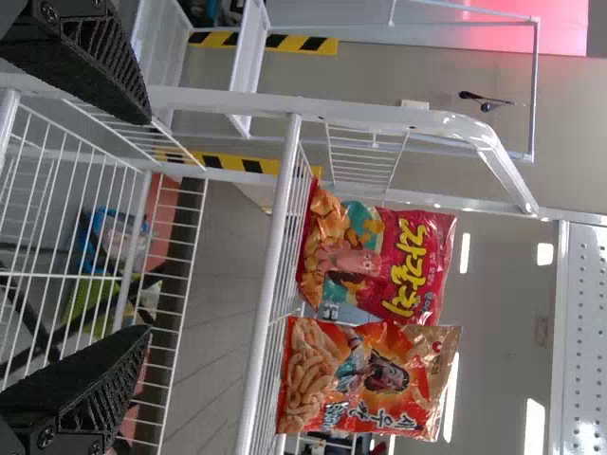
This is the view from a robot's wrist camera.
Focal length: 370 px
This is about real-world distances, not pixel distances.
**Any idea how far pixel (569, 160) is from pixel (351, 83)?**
Around 94 centimeters, point to point.

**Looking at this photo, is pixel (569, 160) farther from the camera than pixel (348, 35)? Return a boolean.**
false

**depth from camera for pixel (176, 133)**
Maybe 175 centimeters.

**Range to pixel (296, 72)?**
Around 171 centimeters.

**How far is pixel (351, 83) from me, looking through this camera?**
Its depth is about 166 centimeters.

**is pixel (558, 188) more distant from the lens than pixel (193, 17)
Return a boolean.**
false

